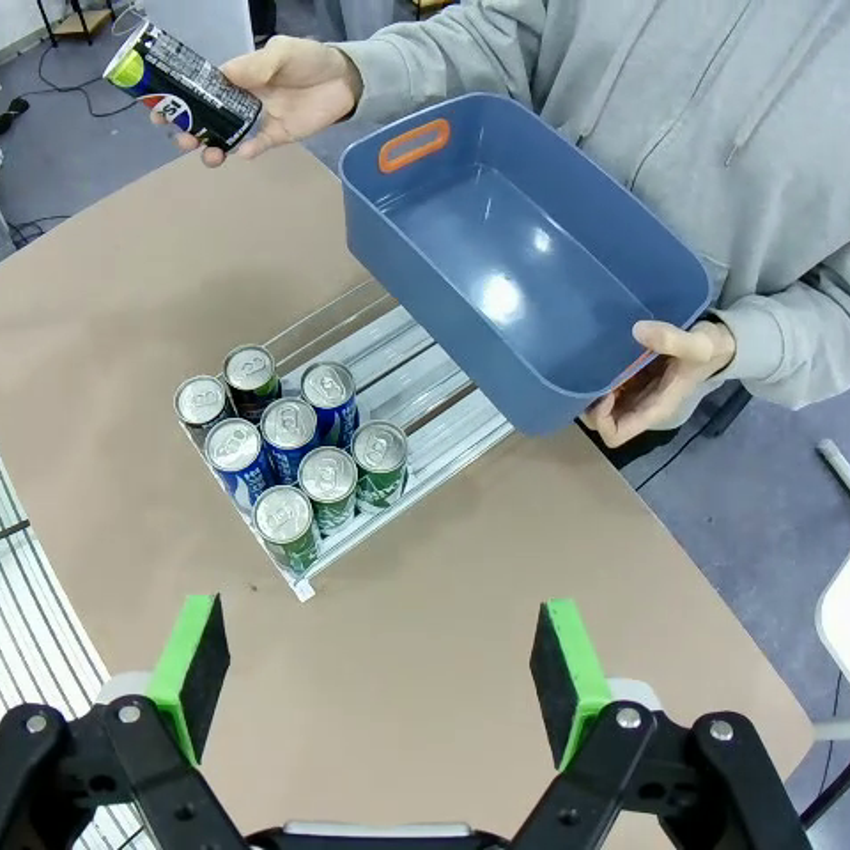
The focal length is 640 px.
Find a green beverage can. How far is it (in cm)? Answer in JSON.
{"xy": [379, 447], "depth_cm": 56.7}
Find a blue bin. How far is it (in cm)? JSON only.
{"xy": [505, 239], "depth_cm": 56.1}
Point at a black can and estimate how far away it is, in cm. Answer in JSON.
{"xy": [176, 80], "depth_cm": 36.9}
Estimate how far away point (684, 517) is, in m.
1.617
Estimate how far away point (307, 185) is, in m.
0.876
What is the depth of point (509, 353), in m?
0.438
